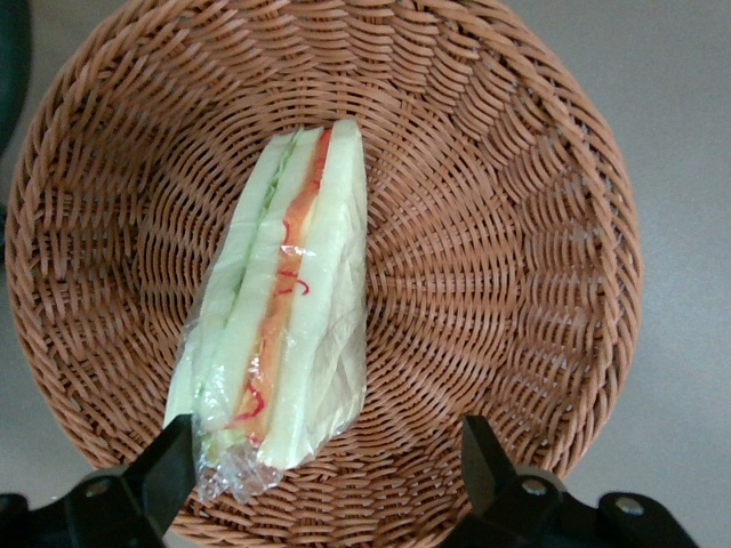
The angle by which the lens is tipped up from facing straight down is 12 degrees.
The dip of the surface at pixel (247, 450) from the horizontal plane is 15 degrees.
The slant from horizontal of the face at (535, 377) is 62 degrees.
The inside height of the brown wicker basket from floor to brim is 4.5 cm.
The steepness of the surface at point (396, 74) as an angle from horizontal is 62 degrees.
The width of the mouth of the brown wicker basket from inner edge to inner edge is 27.5 cm.
